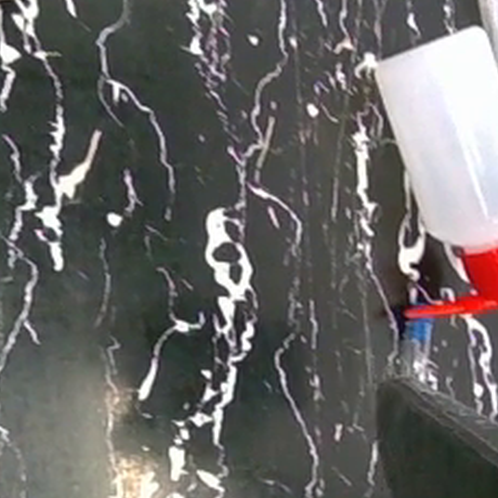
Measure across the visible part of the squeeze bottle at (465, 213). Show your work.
Real size: about 14.6 cm
Edge pixels: (444, 37), (478, 312)
Size in the image = sqrt((478 - 444)^2 + (312 - 37)^2) = 277 px
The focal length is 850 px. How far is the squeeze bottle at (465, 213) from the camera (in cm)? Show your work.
Depth = focal length * real size / size in the image = 850 * 14.6 / 277 = 44.8 cm
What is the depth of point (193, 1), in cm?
40.2
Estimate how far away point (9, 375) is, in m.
0.338
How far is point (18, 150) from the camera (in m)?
0.348
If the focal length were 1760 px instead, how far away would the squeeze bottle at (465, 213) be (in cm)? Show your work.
Depth = focal length * real size / size in the image = 1760 * 14.6 / 277 = 92.8 cm
